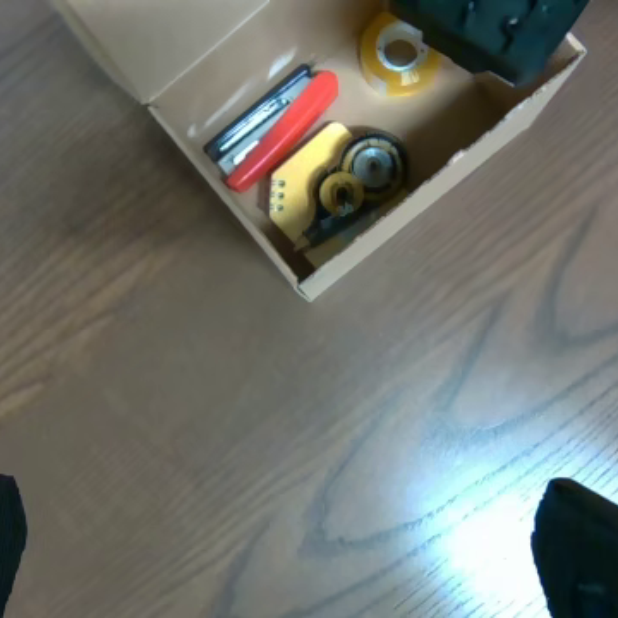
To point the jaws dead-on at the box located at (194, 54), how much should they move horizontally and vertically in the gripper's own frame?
left by 0.04 m and up by 0.06 m
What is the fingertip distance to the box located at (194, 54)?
0.28 m
